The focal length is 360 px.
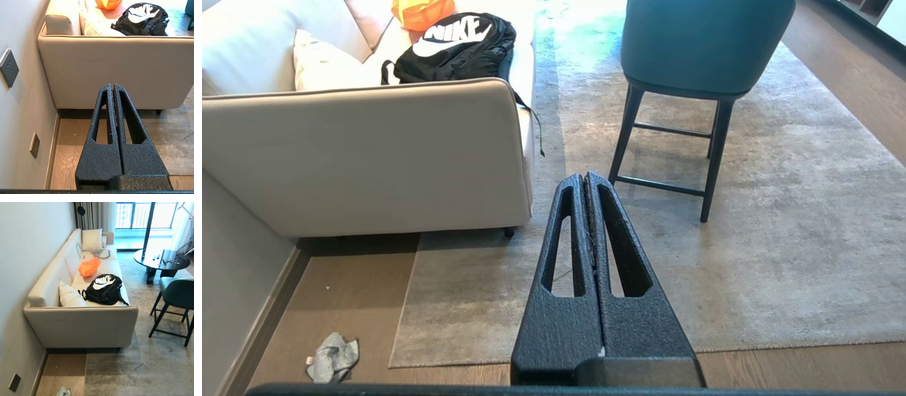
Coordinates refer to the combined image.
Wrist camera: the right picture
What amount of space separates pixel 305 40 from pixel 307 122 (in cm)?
40.4

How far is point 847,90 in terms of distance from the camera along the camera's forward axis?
5.967 feet

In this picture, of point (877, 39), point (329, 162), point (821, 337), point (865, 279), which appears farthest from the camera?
point (877, 39)

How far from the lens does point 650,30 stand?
86.3cm

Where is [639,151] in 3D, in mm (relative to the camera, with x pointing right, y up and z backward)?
(376, 221, -1578)

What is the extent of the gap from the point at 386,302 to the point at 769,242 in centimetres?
133.4

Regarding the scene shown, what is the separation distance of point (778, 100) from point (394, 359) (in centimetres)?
200.2

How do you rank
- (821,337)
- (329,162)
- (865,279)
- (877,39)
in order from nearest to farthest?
(329,162), (821,337), (865,279), (877,39)

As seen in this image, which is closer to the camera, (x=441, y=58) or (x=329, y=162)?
(x=329, y=162)

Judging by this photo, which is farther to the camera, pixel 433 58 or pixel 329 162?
pixel 433 58

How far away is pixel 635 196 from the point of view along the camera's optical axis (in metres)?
1.413

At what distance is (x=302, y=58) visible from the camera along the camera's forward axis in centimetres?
101.0

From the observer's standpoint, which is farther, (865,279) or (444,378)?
(865,279)

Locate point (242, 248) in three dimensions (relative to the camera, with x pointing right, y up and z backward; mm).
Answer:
(-921, -140, -1044)

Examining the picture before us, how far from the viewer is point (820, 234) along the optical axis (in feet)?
4.160

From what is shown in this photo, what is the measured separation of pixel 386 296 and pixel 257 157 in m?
0.551

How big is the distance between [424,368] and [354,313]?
1.065 ft

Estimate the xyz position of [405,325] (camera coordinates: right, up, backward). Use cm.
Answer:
(-46.8, -39.1, -111.5)

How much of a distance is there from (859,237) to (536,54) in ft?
5.918

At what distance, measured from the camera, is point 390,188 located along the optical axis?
1012 millimetres

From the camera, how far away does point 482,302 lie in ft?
3.775

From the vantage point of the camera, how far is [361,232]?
1.164 m

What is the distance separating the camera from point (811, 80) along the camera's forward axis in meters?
1.871
